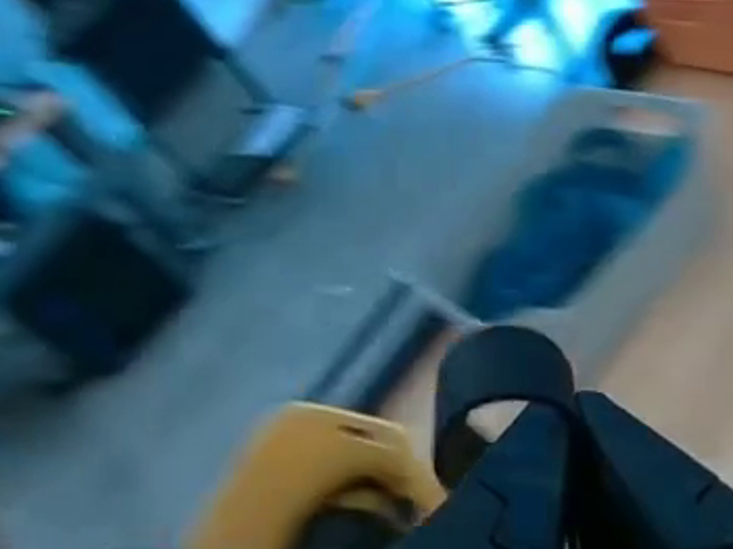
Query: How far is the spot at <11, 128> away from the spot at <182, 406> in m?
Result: 1.37m.
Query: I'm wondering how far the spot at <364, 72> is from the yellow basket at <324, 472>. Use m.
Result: 3.30m.
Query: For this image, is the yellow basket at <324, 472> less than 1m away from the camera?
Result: Yes.
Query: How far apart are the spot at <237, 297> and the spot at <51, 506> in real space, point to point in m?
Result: 0.91m.
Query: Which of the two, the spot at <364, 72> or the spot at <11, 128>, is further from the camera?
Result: The spot at <364, 72>.
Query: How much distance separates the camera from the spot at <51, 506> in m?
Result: 2.38m.
